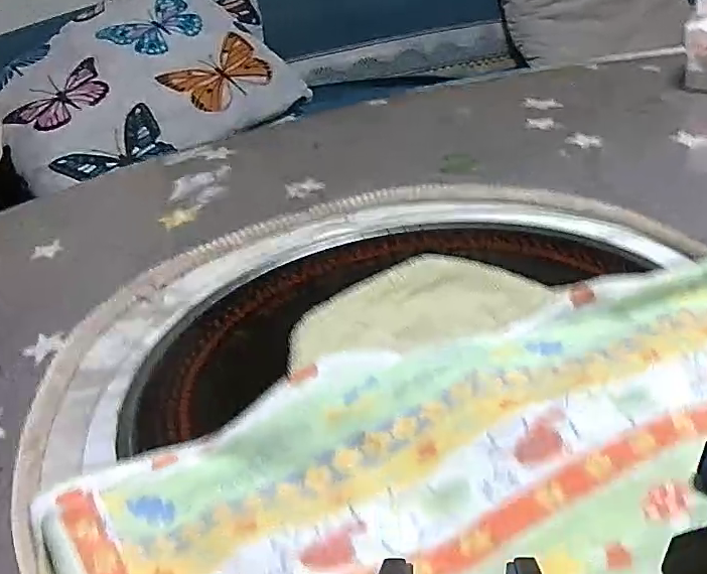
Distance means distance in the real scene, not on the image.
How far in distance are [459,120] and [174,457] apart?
0.365 meters

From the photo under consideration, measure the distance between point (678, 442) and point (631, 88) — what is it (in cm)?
45.2

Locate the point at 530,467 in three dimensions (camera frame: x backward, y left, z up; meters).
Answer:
(-0.194, -0.047, -0.048)

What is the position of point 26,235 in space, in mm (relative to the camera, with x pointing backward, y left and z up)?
(-465, 217, 40)

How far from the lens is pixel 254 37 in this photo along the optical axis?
1.607 m

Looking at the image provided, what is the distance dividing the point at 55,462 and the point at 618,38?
6.516ft

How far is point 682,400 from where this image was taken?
0.682 feet

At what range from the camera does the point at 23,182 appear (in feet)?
4.593

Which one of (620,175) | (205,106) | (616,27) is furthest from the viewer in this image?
(616,27)

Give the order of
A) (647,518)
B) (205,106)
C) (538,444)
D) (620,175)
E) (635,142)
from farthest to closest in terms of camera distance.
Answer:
(205,106) > (635,142) > (620,175) > (538,444) > (647,518)

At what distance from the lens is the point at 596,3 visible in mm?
1896

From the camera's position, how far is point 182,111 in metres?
1.457

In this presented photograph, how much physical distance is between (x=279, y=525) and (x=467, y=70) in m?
1.888

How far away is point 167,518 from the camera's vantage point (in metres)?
0.207

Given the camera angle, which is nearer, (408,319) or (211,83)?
(408,319)

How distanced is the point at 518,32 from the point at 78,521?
6.492 ft

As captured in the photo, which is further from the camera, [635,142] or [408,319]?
[635,142]

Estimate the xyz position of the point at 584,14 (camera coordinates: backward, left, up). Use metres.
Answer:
(-1.891, -0.599, 0.760)

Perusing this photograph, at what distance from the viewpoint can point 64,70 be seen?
145.0 centimetres

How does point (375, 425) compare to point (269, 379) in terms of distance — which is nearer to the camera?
point (375, 425)

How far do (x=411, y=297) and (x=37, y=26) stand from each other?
1686 mm

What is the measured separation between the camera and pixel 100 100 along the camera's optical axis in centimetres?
142.2

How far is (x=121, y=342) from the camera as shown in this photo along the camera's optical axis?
32.2cm
